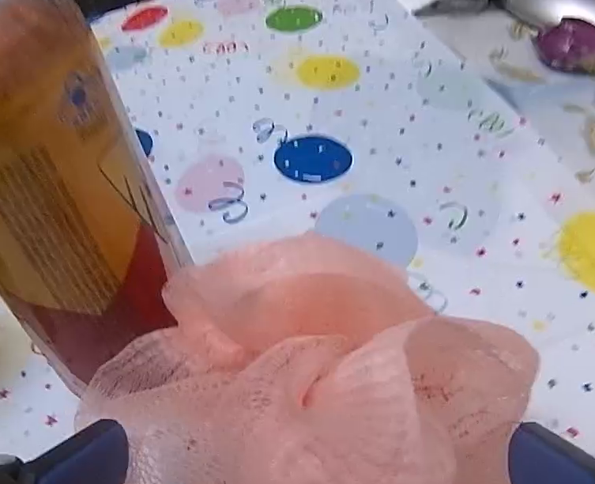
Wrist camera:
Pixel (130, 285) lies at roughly 7 in from the camera.
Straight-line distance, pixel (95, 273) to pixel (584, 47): 12 in.
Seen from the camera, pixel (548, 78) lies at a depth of 13 in.
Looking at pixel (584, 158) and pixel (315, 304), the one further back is pixel (584, 158).
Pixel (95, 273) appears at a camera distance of 7 in.
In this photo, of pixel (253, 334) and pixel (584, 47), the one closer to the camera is pixel (253, 334).
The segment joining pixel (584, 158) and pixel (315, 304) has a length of 8 in.
